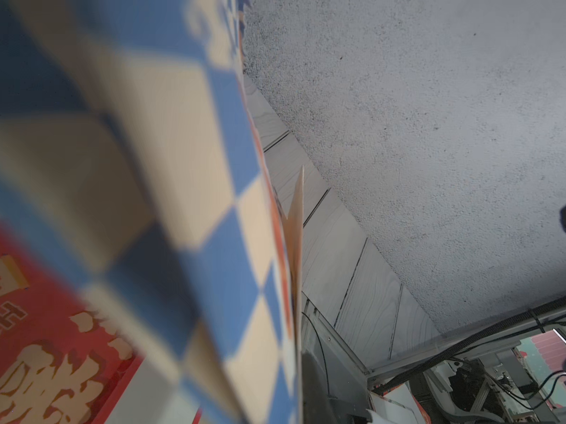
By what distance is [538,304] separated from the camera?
1.391 feet

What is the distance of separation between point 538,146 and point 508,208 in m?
0.095

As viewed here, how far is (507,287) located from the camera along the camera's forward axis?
0.434m

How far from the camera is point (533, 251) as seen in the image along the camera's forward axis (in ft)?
1.318

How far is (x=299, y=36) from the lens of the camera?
406 millimetres

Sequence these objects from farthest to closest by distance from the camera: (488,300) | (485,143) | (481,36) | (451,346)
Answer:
(451,346) > (488,300) > (485,143) > (481,36)

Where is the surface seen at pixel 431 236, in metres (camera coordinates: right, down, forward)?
(0.288, 0.046, 0.453)

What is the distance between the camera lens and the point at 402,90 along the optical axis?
1.280 ft

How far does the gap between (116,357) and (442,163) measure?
52.0 centimetres

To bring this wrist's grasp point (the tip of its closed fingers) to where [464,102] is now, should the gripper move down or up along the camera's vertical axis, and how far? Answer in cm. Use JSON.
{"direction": "up", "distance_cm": 21.5}

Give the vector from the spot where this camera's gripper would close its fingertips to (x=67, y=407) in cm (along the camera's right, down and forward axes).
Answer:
(-18.2, 9.7, 10.0)

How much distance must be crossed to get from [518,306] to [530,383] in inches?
5.87

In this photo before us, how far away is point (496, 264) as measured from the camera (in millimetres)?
429

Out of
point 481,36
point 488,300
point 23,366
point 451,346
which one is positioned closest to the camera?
point 23,366

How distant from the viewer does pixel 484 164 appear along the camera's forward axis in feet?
1.277

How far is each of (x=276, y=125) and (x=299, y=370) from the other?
1.418 feet

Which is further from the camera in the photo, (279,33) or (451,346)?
(451,346)

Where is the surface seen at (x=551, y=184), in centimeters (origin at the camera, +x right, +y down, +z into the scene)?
(42.5, -4.1, 36.8)

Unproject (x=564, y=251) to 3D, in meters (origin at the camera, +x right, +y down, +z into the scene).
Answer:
(0.478, 0.062, 0.387)

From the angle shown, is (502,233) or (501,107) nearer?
(501,107)

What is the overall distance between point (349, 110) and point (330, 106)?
34 millimetres

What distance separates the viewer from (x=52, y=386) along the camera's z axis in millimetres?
194

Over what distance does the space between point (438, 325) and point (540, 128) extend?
0.387 m

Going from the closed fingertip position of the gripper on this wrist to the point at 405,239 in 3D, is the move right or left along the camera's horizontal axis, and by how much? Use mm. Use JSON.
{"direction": "right", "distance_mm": 244}

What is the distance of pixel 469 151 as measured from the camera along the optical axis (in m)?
0.390

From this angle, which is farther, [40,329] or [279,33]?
[279,33]

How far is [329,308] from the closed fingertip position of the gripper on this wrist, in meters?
0.506
